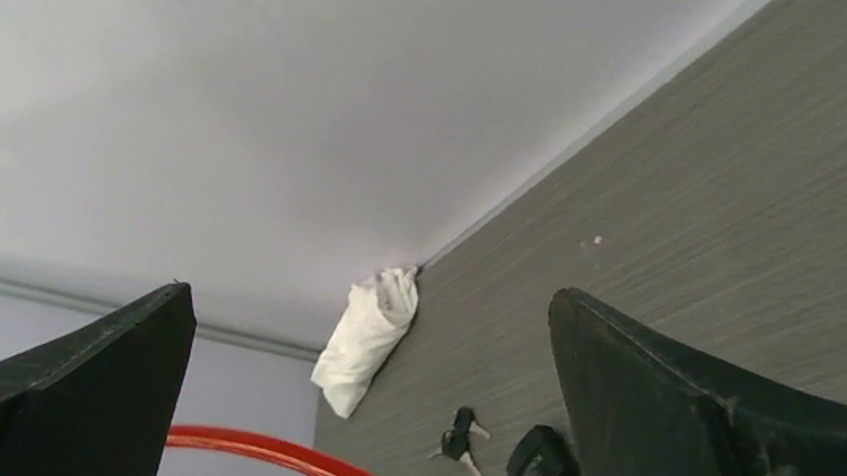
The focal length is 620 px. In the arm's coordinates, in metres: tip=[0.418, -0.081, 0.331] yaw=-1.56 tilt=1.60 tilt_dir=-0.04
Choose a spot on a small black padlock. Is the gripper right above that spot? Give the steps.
Small black padlock: at (542, 470)
Where the gripper would land: right of the picture
Gap right in the picture ≈ -0.271 m
Gap up in the picture ≈ 0.109 m
Picture right, in the arm's axes = (cos(yaw), sin(yaw)) = (cos(-1.56), sin(-1.56)) = (0.011, -1.000)
Picture up, in the arm's axes = (-sin(yaw), cos(yaw)) = (1.000, 0.011)
Move = gap right × picture right + gap up × picture up = -0.271 × (0.011, -1.000) + 0.109 × (1.000, 0.011) = (0.106, 0.272) m
New position = tip + move = (0.418, -0.081) + (0.106, 0.272) = (0.524, 0.191) m
Length of the move = √(0.106² + 0.272²) = 0.292 m
Lined up (within 0.02 m)? 0.292 ≥ 0.02, so no
